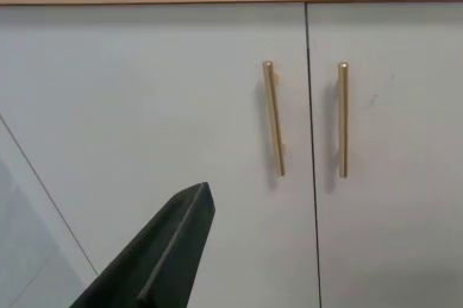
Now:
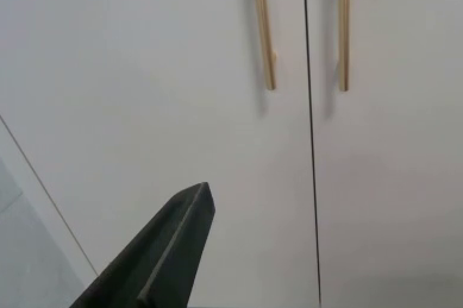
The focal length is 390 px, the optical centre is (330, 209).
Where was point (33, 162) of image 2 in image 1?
[71, 223]
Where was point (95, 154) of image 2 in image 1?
[125, 217]
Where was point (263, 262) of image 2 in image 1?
[271, 302]
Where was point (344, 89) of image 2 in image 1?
[343, 176]
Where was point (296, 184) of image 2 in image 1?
[301, 242]
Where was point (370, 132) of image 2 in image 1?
[366, 202]
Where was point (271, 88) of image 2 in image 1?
[281, 174]
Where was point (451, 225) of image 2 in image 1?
[439, 274]
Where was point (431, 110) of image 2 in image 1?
[419, 185]
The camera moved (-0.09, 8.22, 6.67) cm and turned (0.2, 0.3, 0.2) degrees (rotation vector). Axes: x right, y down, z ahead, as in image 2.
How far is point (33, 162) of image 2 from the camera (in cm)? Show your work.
In image 1: (71, 223)
Lens distortion: small
With the camera's turn undone = (71, 223) rotated by (-0.2, -0.3, -0.2) degrees = (68, 225)
Disparity in y = 225 - 162 = 63 px
Pixels from centre = 225 - 209 = 16 px
Depth = (focal length * move down - pixels from centre * move ahead) / disparity = (390 * 8.22 - 16 * 6.67) / 63 = (3205.8 - 106.72) / 63 = 3099.08 / 63 = 49.2 cm
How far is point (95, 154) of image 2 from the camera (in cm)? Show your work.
In image 1: (125, 217)
Lens distortion: small
With the camera's turn undone = (125, 217) rotated by (-0.2, -0.3, -0.2) degrees = (122, 219)
Disparity in y = 219 - 154 = 65 px
Pixels from centre = 219 - 209 = 10 px
Depth = (focal length * move down - pixels from centre * move ahead) / disparity = (390 * 8.22 - 10 * 6.67) / 65 = (3205.8 - 66.7) / 65 = 3139.1 / 65 = 48.3 cm
